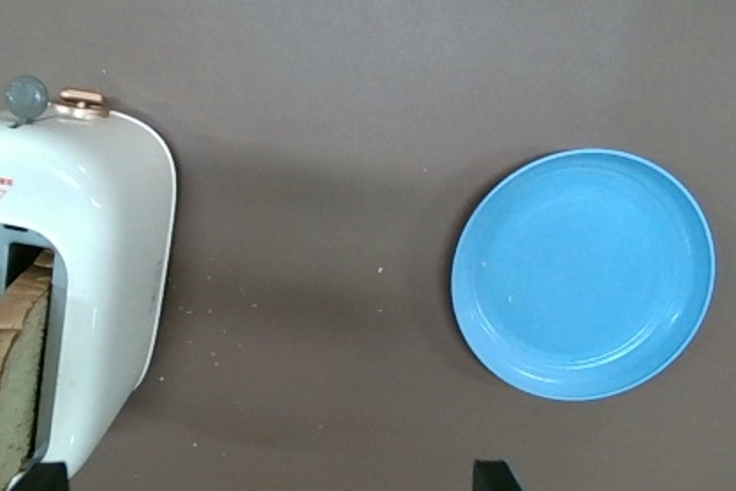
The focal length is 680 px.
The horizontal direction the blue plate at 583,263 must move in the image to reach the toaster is left.
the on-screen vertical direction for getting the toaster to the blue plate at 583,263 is down
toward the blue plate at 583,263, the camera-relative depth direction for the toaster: farther
